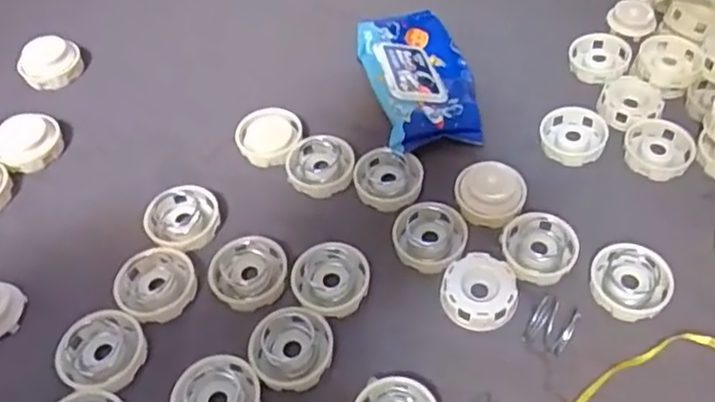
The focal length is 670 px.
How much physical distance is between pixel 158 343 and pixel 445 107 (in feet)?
1.037

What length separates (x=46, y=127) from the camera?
2.137ft

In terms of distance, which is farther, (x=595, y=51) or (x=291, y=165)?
(x=595, y=51)

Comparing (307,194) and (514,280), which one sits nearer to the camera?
(514,280)

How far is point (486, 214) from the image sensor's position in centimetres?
56.5

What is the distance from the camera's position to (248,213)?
0.601m

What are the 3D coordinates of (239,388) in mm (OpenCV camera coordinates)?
(-85, 135, 498)

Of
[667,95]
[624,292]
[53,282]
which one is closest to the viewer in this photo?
[624,292]

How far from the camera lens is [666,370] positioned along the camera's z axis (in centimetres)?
48.2

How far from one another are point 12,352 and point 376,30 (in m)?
0.423

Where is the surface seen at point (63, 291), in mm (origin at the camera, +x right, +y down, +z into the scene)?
(-236, 72, 561)

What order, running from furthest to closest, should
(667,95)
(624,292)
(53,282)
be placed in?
(667,95)
(53,282)
(624,292)

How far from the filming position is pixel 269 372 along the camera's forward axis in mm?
499

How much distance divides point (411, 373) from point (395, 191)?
16.5 cm

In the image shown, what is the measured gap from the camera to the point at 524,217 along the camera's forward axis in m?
0.562

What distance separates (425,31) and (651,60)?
0.233 metres

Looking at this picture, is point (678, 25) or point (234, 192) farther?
point (678, 25)

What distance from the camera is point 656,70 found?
650 millimetres

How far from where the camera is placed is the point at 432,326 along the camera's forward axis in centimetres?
52.4

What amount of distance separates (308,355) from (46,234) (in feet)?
0.891

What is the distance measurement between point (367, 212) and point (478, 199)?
0.319 ft

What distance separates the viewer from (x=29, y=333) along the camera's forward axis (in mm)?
542

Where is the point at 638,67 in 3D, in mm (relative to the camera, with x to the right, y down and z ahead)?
(285, -136, 658)
